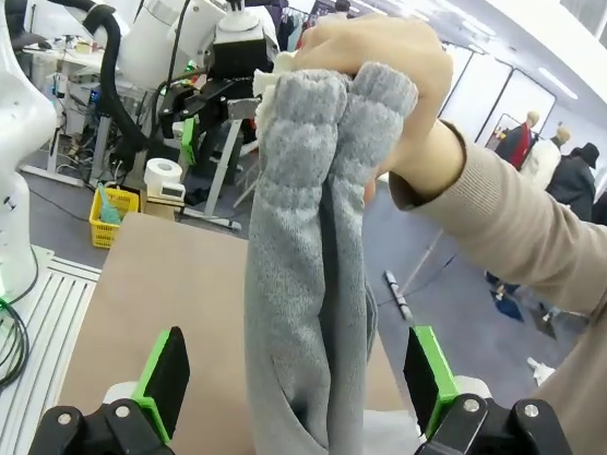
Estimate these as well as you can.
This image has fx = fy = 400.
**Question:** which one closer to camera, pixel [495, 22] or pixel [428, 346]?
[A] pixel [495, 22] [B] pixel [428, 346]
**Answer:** B

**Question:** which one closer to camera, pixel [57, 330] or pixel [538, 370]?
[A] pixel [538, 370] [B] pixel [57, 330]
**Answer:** B

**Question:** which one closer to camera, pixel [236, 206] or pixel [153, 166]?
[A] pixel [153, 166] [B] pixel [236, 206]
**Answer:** A

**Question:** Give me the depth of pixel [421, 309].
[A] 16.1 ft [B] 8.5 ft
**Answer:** B

